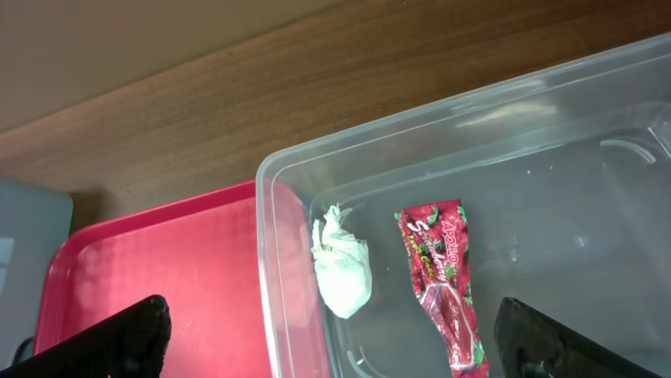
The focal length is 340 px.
Input: The gripper needs to line up with the red wrapper at x=446, y=289; what side-to-side move does that take? Roughly is fine. Spell it out.
Output: Right by eighty-seven millimetres.
Input: How far is the white tissue at x=343, y=275 laterally from where the fingertips are? Roughly is fine. Spell it out.
Output: Right by eight millimetres.
Input: Estimate how much forward motion is left before the fingertips come level with the white tissue at x=343, y=275. Roughly is fine. Spell it out.
Output: One hundred forty millimetres.
Input: What's the forward offset of the red wrapper at x=446, y=289 from the fingertips along the tool axis? Roughly is fine. Spell it out.
Output: One hundred thirty-four millimetres.
